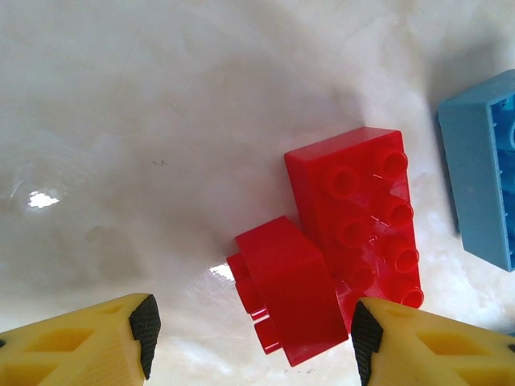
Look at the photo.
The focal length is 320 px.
(1) To move the red brick located at (x=354, y=209) off the picture by the shortest route, should it be slid right or left?
Solution: right
(2) If the gripper moved sideways into the blue brick located at (x=483, y=178), which side of the gripper, left or right, would trail behind the contact, as the camera sees it?
Solution: left
(3) Swiping on a touchscreen showing this image from the blue brick located at (x=483, y=178) straight over to the red brick located at (x=354, y=209), would the swipe go right or left?
Solution: left
